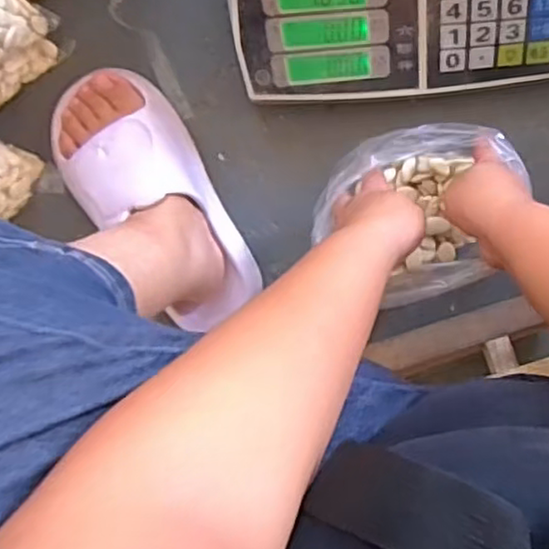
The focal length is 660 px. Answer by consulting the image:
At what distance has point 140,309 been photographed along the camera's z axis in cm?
48.5

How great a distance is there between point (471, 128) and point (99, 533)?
382 millimetres

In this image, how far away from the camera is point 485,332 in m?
0.595

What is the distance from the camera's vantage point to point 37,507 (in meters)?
0.245

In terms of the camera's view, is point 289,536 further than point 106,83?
No

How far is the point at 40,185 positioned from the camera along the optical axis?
2.031 ft

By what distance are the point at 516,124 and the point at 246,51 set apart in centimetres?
26.2

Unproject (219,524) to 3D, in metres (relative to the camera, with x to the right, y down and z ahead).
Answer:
(-0.017, 0.085, 0.258)

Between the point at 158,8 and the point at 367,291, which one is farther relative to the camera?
the point at 158,8

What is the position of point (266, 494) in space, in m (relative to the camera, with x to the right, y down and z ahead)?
(-0.001, 0.082, 0.279)

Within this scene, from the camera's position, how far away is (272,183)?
61.7 cm

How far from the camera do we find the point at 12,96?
0.587m

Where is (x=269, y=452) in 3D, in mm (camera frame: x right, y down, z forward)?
(0, 68, 284)

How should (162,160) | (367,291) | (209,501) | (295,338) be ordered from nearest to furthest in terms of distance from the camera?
(209,501) → (295,338) → (367,291) → (162,160)

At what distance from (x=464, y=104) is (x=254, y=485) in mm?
434

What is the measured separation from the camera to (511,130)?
594 millimetres

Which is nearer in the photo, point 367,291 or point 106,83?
point 367,291

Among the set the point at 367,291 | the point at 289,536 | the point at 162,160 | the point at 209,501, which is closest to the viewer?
the point at 209,501

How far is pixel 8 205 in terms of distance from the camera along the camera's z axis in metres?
0.608

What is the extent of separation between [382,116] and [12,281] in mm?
380

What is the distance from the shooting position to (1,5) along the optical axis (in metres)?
0.510

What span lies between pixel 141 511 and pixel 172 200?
0.342 metres

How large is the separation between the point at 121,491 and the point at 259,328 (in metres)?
0.094
